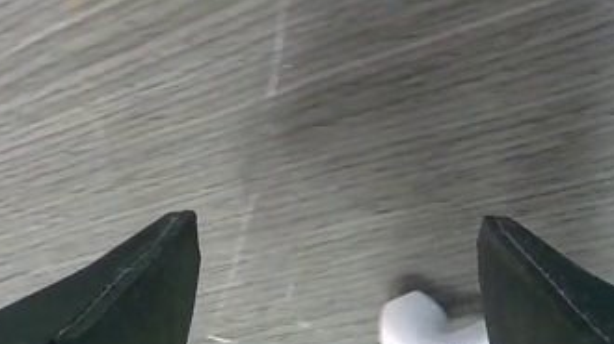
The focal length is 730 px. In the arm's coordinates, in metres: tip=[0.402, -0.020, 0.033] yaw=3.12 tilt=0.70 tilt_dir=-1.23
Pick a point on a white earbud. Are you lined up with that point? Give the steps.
White earbud: pixel (417, 339)
Spot straight below the gripper: (361, 203)
Offset right in the picture ≈ 0.016 m
Offset up in the picture ≈ -0.028 m
Picture right, in the arm's axes = (cos(yaw), sin(yaw)) = (cos(3.12), sin(3.12)) = (-1.000, 0.022)
Picture up, in the arm's axes = (-sin(yaw), cos(yaw)) = (-0.022, -1.000)
Move = offset right · picture right + offset up · picture up = 0.016 · (-1.000, 0.022) + (-0.028) · (-0.022, -1.000) = (-0.015, 0.028) m
Target = tip + move = (0.402, -0.020) + (-0.015, 0.028) = (0.387, 0.008) m
Length of the move = √((-0.015)² + 0.028²) = 0.032 m
Lined up (within 0.02 m)? 0.032 ≥ 0.02, so no
